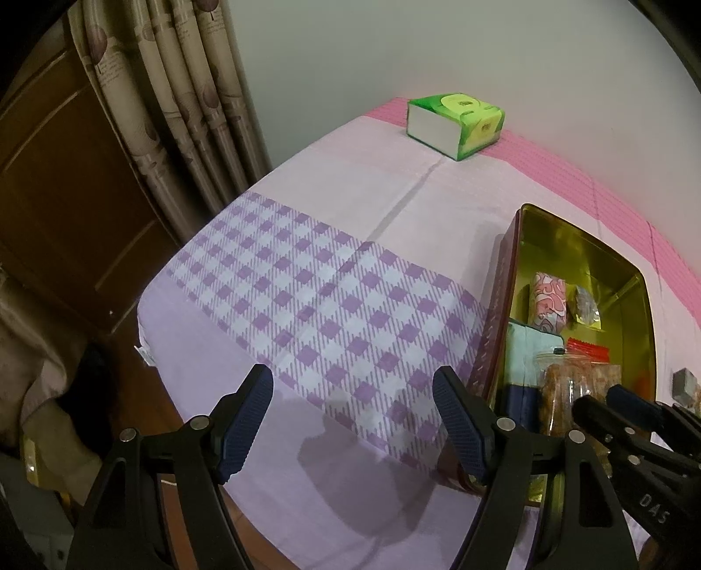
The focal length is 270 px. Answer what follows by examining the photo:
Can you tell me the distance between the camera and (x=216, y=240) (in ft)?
0.838

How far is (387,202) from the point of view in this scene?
268 mm

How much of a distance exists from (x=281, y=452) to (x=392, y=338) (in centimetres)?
11.3

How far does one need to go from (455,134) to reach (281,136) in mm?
674

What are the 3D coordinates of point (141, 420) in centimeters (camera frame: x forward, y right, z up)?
(66.3, -74.9, -43.8)

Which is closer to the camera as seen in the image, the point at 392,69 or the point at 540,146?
the point at 540,146

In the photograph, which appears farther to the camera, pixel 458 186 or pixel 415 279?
pixel 458 186

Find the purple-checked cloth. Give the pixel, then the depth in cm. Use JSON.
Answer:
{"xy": [307, 298], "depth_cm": 21.6}

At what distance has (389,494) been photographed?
5.45 inches

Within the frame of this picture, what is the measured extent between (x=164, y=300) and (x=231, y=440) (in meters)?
0.220

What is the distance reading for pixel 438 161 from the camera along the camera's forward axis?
1.011ft

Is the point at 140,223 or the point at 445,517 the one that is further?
the point at 140,223

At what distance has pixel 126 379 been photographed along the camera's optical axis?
72.9 cm

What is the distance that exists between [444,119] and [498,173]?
102mm

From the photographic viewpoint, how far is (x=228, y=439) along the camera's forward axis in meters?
0.066

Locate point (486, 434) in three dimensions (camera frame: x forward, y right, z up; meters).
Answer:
(0.066, 0.040, -0.041)

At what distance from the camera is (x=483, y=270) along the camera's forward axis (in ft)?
0.719

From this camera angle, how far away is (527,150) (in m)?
0.334
